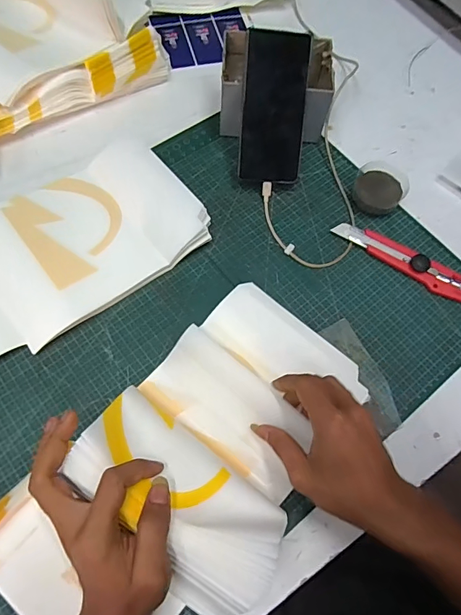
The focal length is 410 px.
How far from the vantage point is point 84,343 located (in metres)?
0.436

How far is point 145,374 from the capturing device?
426 mm

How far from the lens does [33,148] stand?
21.36 inches

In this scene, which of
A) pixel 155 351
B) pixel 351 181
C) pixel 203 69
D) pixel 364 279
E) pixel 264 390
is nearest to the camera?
pixel 264 390

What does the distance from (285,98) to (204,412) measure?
0.370m

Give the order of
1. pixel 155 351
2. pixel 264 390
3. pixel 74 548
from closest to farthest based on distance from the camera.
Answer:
1. pixel 74 548
2. pixel 264 390
3. pixel 155 351

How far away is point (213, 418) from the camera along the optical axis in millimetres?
405

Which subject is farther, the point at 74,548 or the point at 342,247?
the point at 342,247

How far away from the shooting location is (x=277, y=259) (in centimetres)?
48.9

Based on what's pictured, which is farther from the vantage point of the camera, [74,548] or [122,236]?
[122,236]

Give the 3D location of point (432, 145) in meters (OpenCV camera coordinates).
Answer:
(0.283, -0.228, 0.578)

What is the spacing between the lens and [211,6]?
2.204 feet

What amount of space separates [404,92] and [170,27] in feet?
1.248

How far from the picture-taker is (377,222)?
1.698 ft

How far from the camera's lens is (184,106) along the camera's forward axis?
58.0 cm

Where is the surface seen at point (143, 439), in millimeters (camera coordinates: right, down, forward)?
(-72, 109, 341)

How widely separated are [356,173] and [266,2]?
1.258ft

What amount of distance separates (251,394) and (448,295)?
0.264 m

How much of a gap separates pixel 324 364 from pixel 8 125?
48.2 centimetres

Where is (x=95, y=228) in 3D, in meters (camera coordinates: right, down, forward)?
(-0.156, -0.091, 0.477)

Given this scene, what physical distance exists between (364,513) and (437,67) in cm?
66.8

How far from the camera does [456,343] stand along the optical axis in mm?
458

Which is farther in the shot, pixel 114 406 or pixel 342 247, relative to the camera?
pixel 342 247
